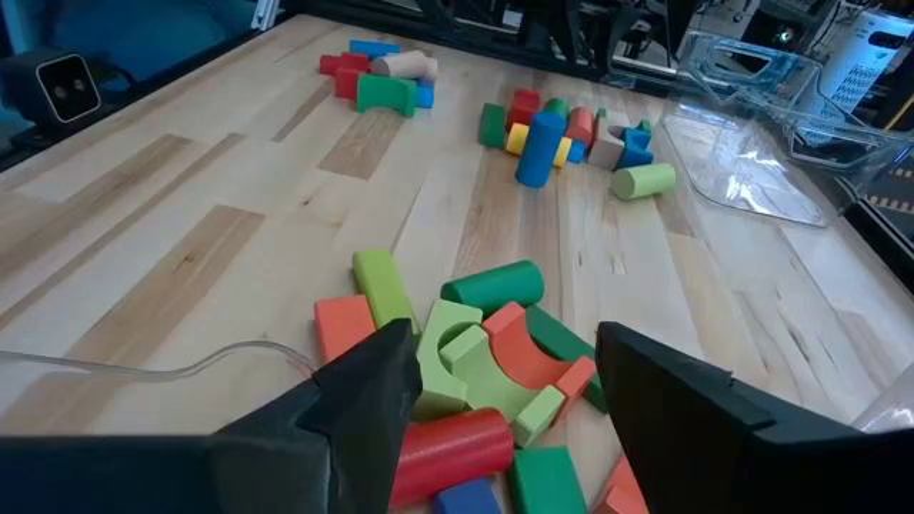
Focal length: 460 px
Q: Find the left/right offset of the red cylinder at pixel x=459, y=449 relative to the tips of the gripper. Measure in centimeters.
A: left by 1.4 cm
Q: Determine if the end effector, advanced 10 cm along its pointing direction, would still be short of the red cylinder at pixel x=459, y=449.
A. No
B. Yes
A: A. No
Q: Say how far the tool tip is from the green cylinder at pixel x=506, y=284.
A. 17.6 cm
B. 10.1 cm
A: A. 17.6 cm
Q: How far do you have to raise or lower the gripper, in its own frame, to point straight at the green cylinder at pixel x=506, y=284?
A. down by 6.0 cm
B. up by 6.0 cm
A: A. down by 6.0 cm
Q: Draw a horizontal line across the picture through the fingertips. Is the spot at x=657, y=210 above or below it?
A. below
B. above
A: B. above
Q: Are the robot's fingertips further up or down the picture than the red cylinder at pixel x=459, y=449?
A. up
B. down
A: A. up
